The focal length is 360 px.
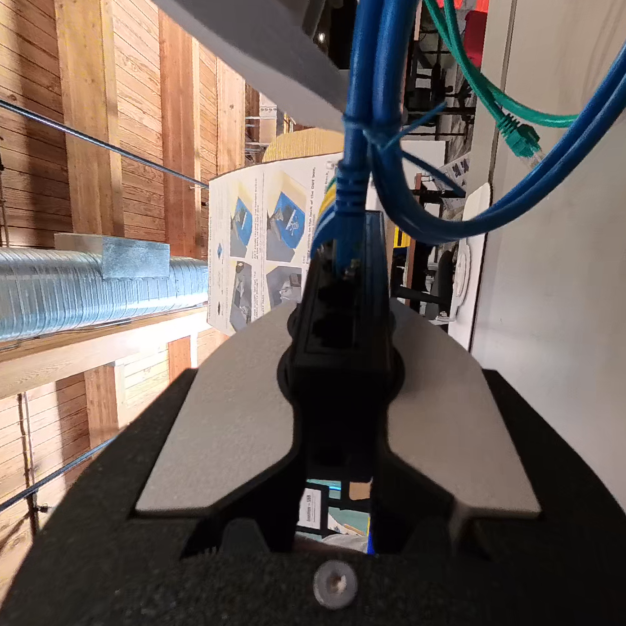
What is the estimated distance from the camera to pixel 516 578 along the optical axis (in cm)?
4.5

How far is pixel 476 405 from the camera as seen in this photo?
78 millimetres

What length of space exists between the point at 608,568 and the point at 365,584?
3.7 cm

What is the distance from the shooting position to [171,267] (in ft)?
10.346

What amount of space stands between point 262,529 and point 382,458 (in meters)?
0.028

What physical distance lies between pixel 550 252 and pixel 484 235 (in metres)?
0.186

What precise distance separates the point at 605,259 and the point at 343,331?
0.519 ft

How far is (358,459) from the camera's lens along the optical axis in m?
0.091

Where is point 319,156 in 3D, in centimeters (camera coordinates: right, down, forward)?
(1.1, -19.9, 47.9)

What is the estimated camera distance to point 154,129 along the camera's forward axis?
13.716 ft

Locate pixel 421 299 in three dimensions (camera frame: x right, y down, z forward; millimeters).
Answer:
(507, -59, 1638)

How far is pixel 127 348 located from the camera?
311.6 centimetres

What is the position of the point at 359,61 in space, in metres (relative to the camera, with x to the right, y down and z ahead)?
(0.010, -0.051, 0.076)

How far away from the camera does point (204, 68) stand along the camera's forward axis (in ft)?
16.220

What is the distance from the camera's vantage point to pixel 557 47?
25.9 centimetres

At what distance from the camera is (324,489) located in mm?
1006
